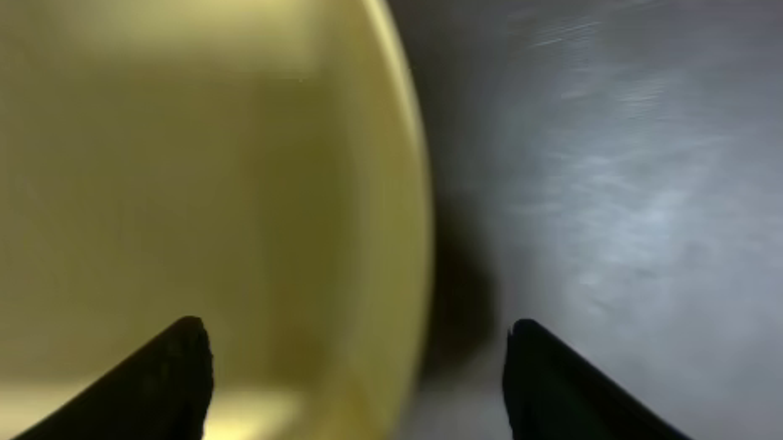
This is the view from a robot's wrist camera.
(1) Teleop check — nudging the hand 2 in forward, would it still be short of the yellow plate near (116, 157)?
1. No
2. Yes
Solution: 1
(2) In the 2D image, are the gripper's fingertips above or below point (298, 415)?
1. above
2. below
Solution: 1
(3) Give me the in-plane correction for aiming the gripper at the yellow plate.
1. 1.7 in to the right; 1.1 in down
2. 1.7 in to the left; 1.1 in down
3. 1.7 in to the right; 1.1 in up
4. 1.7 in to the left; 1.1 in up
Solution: 4
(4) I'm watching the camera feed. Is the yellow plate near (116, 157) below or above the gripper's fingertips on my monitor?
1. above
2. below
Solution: 1
